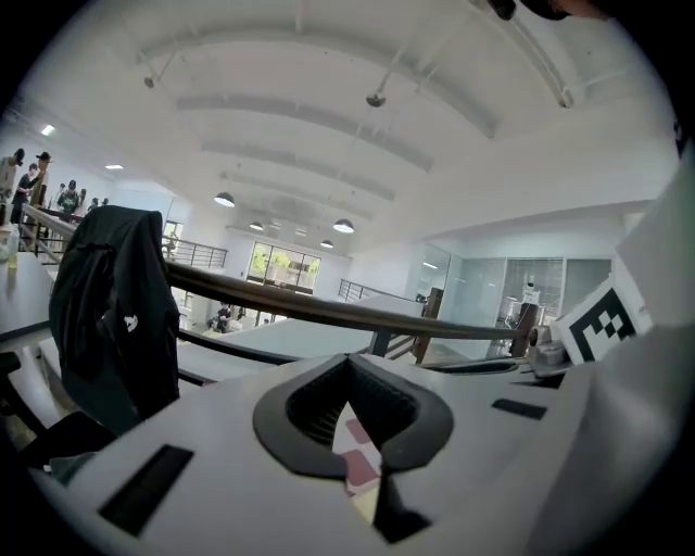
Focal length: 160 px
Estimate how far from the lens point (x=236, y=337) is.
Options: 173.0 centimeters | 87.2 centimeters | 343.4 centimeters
173.0 centimeters
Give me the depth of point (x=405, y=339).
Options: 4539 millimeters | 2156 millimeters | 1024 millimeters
2156 millimeters
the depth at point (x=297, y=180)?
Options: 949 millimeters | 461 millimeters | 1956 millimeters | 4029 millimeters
4029 millimeters
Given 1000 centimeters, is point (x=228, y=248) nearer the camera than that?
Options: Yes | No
Yes
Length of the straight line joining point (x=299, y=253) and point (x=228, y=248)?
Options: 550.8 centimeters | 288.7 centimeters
288.7 centimeters
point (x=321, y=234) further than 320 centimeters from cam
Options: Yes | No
Yes
